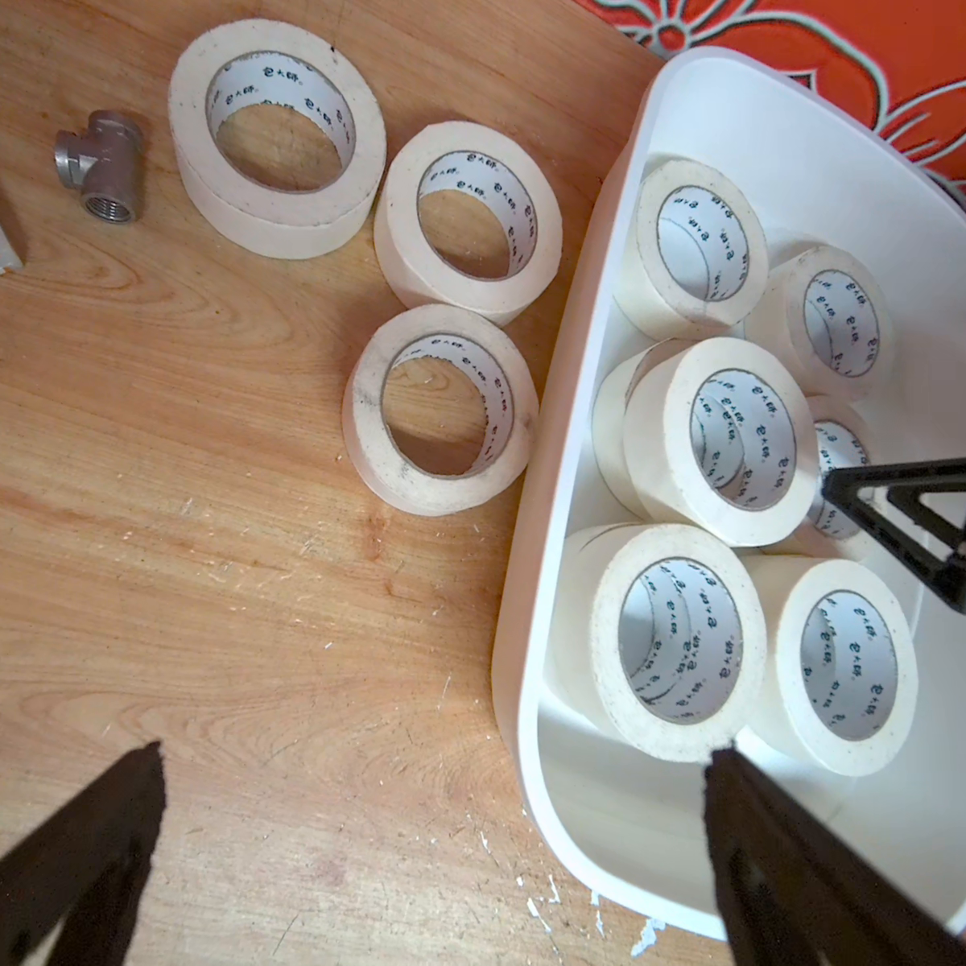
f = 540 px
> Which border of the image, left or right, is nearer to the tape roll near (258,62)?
left
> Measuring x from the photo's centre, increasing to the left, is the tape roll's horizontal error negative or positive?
positive
